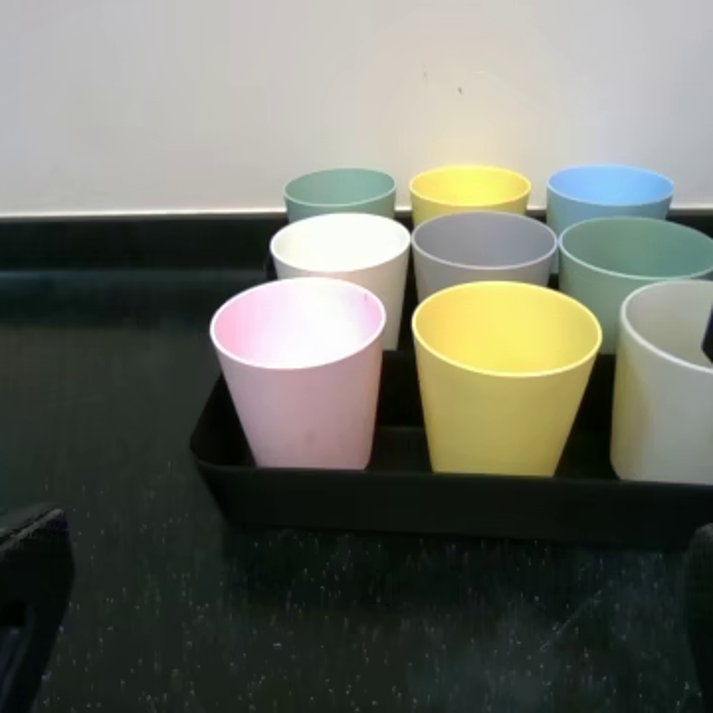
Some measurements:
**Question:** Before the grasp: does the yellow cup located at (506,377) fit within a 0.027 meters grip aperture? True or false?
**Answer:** false

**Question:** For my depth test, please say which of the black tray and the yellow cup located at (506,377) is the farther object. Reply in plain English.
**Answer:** Given the black tray and the yellow cup located at (506,377), the farther one from the lens is the black tray.

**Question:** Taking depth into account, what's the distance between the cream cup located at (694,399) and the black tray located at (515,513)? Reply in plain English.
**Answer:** The straight-line distance between the cream cup located at (694,399) and the black tray is 0.081 meters.

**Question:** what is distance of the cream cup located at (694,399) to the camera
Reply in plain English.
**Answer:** The cream cup located at (694,399) appears at a camera distance of 0.237 meters.

